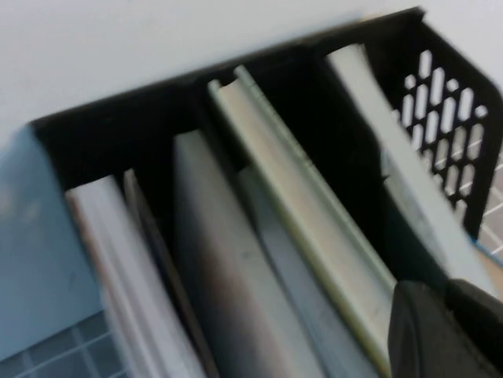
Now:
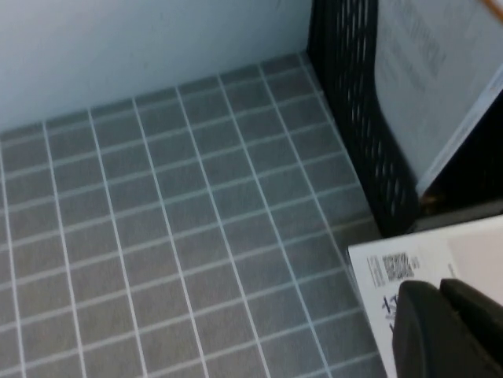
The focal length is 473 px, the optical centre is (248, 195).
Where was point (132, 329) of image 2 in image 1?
out of view
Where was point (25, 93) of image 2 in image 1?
out of view
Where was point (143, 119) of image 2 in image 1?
out of view
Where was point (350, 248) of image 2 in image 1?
out of view
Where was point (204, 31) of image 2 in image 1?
out of view
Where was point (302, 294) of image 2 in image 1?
out of view
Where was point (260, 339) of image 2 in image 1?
out of view
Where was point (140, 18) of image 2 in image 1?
out of view
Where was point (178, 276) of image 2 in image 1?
out of view
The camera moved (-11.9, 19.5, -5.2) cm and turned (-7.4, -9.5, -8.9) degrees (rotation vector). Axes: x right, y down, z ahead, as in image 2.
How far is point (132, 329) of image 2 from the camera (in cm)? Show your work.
Same point in image 1: out of view, so can't triangulate
Estimated depth: about 43.0 cm
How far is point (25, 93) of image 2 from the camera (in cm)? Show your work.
Same point in image 1: out of view, so can't triangulate
Estimated depth: about 50.2 cm
